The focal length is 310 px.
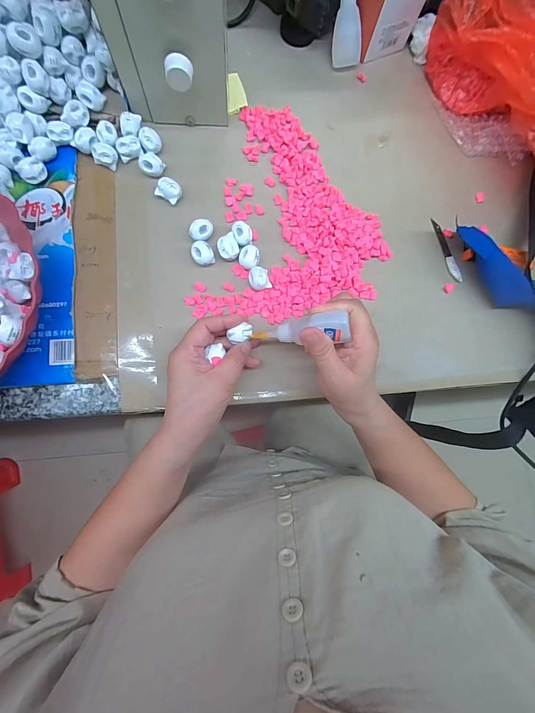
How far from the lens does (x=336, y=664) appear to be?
0.155 m

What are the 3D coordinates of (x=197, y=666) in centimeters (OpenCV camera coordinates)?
(-3.6, 16.0, 16.2)

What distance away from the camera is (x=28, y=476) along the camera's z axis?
3.198ft

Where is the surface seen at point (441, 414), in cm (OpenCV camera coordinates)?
(52.8, 17.7, 95.2)

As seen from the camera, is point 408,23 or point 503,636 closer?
point 503,636

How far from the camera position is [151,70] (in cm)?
30.7

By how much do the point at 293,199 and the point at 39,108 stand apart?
0.280 m

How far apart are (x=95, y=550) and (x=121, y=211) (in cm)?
33.6

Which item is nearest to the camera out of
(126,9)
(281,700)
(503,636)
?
(281,700)

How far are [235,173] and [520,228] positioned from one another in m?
0.355

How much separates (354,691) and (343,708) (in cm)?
1.0

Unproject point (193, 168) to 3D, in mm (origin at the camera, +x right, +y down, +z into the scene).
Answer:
(-85, -216, 360)

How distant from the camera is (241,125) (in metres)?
0.372

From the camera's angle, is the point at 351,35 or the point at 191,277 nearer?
the point at 191,277

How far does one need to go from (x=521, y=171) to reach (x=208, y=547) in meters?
0.540

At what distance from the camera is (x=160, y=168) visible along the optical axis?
13.58 inches

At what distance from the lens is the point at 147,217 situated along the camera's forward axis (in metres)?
0.347

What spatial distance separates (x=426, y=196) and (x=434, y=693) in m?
0.440

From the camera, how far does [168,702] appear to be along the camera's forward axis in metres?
0.150

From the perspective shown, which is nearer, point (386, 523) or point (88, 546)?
point (386, 523)

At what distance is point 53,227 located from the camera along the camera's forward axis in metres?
0.333

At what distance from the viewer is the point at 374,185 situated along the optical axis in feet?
1.240

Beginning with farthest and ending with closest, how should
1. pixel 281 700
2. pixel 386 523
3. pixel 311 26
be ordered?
1. pixel 311 26
2. pixel 386 523
3. pixel 281 700
